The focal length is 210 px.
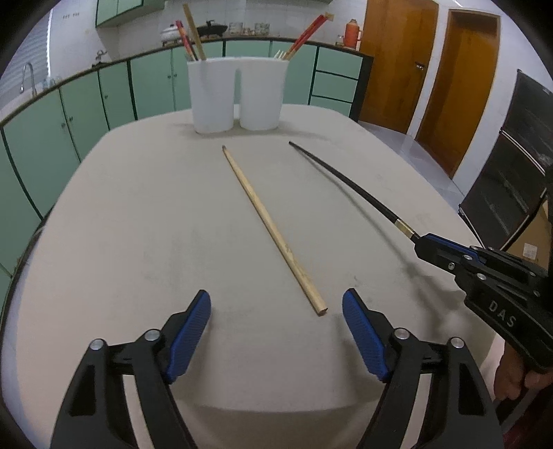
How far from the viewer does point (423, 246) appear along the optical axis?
0.136 metres

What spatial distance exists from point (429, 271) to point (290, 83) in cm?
176.7

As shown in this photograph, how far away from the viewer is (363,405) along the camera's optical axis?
0.297ft

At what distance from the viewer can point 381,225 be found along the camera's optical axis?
0.195 meters

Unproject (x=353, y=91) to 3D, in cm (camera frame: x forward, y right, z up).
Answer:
(139.2, 64.3, 120.9)

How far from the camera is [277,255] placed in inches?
6.29

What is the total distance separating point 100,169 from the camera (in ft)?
0.738

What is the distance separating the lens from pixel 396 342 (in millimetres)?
67

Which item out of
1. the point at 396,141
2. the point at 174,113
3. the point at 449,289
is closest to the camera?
the point at 449,289

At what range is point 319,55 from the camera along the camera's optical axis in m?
1.180

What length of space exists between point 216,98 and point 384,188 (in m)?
0.266

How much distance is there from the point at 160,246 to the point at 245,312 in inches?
3.49

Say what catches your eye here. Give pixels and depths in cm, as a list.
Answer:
- wooden chopstick [270, 224]: 17.3 cm
- black chopstick [349, 183]: 21.4 cm
- beige table [138, 241]: 15.4 cm
- holder [262, 92]: 26.4 cm

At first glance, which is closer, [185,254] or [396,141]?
[185,254]

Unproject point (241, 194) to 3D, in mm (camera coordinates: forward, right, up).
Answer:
(203, -34, 40)

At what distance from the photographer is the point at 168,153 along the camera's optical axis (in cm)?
25.1

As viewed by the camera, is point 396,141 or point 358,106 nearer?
point 358,106

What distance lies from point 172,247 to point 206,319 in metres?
0.075
